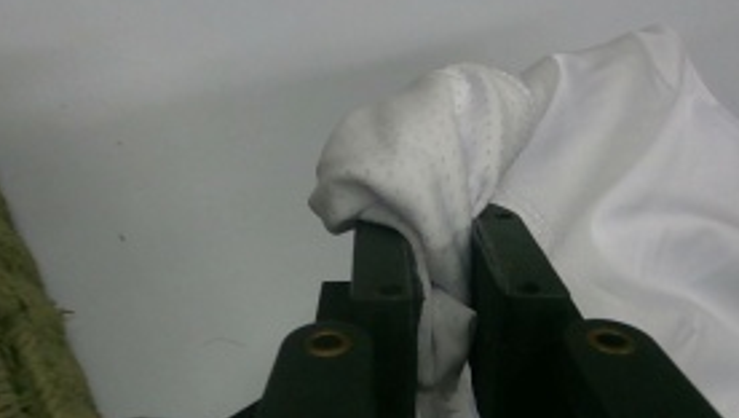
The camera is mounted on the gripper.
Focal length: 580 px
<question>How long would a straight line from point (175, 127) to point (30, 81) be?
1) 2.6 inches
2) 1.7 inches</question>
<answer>1</answer>
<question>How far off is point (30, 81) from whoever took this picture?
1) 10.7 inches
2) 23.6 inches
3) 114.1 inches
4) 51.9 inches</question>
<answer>1</answer>
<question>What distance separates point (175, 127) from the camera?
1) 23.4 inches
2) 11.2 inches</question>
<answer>2</answer>
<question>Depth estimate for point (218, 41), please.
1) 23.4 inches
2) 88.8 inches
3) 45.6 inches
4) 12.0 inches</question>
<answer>4</answer>
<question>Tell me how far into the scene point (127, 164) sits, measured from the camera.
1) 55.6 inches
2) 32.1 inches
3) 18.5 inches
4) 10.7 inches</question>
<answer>4</answer>
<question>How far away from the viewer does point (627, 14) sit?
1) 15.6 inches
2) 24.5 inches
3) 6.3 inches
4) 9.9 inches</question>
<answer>1</answer>
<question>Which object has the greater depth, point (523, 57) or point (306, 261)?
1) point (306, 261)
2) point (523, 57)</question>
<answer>2</answer>
